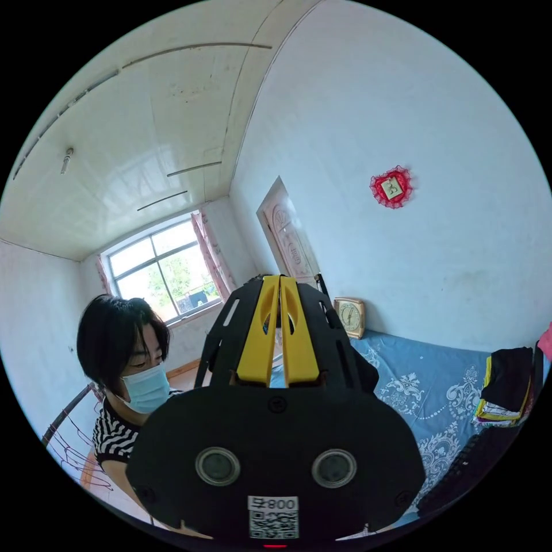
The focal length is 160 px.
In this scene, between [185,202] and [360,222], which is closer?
[360,222]

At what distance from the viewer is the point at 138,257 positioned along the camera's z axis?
3.068m

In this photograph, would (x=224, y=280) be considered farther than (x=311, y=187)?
Yes

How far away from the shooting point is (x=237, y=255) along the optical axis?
3.416m

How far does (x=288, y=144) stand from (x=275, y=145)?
0.234 metres

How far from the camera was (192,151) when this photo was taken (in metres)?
1.674

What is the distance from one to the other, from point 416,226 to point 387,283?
0.460m

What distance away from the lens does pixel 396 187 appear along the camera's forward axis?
0.687 m

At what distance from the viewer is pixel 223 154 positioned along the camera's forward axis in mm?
2036

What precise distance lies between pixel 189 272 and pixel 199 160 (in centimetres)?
240.4

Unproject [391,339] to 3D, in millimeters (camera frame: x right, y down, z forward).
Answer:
(897, 469, 1037)

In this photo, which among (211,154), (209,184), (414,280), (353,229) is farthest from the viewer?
(209,184)

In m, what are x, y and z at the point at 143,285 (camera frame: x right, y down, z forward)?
(-3.257, 0.130, 3.088)

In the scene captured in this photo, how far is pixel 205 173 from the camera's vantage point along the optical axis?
2.325 metres

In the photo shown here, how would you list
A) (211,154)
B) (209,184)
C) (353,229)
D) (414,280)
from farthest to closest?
1. (209,184)
2. (211,154)
3. (353,229)
4. (414,280)

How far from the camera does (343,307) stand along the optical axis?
4.775 ft

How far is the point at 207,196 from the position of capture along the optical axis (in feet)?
10.290

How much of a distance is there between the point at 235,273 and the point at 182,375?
2.779 metres

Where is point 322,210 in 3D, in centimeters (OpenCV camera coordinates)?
(38.5, -61.1, 130.4)

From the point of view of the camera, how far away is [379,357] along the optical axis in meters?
0.958

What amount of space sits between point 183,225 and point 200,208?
63.3 centimetres

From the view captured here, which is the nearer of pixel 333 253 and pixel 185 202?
pixel 333 253

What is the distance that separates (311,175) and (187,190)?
8.555 ft
